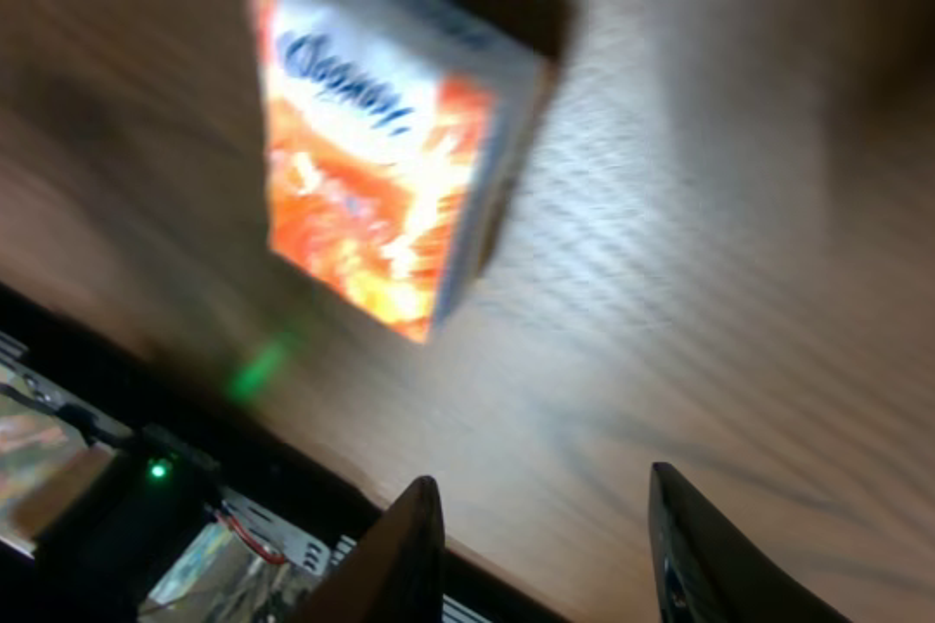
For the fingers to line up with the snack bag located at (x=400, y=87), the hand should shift 2.3 cm to the left.
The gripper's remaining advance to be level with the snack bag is 3.7 cm.
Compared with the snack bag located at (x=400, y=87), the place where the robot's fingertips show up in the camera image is lower.
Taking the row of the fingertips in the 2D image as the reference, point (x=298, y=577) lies below it.
